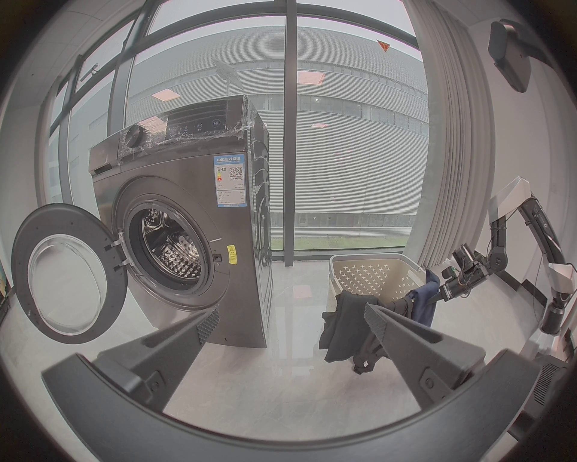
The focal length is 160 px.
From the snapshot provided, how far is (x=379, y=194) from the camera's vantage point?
1109mm

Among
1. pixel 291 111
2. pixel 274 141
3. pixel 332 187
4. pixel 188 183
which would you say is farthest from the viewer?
pixel 332 187

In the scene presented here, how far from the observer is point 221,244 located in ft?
1.201

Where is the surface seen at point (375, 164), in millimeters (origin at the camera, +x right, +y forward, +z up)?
(654, 1017, 486)

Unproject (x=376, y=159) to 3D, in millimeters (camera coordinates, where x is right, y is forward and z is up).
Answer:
(658, 1002, 524)

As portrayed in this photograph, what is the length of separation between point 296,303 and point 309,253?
49.1 cm

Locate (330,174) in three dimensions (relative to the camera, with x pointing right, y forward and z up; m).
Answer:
(0.305, 1.058, 0.394)

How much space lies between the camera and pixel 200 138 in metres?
0.264

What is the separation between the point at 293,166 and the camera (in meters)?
0.891

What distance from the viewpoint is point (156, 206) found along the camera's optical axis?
327 millimetres

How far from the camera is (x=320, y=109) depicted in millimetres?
863

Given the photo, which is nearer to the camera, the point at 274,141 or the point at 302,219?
the point at 274,141

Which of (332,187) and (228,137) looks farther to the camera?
(332,187)

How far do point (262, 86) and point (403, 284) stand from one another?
1.391 m

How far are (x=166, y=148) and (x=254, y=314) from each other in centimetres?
51.4

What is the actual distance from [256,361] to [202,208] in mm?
604

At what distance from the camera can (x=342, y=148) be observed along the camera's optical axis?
97.9cm

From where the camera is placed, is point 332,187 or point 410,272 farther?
point 332,187

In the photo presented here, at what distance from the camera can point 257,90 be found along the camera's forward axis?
2.641ft

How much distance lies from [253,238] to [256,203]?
0.286 ft

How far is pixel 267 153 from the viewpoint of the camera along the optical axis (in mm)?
581

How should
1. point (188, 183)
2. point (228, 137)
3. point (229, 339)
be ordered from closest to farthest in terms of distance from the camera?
1. point (228, 137)
2. point (188, 183)
3. point (229, 339)

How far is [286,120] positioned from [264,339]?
1090 mm
